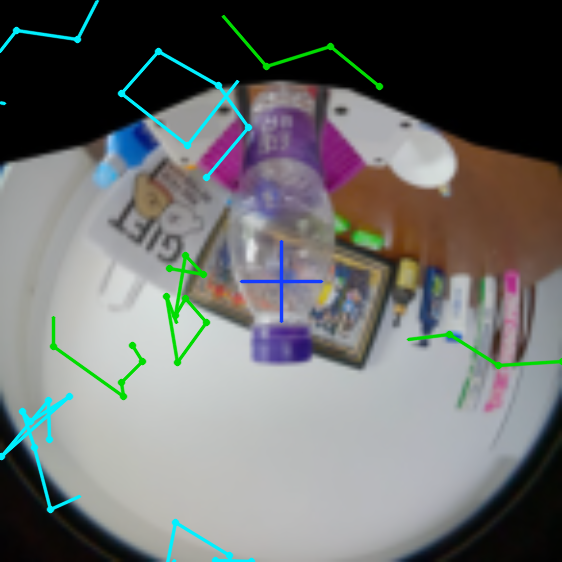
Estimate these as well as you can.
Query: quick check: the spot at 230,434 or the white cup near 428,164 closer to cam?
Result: the white cup near 428,164
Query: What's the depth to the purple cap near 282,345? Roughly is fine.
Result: 0.09m
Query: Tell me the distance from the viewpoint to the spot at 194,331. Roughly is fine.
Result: 0.69m
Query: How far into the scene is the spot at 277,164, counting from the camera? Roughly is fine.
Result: 0.10m
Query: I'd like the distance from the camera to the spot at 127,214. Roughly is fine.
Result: 0.39m
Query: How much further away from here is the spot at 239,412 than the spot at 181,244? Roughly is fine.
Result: 0.09m
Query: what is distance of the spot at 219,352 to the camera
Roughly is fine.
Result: 0.67m
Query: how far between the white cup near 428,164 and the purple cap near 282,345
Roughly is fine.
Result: 0.27m
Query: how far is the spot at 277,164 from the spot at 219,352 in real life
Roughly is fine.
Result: 0.67m
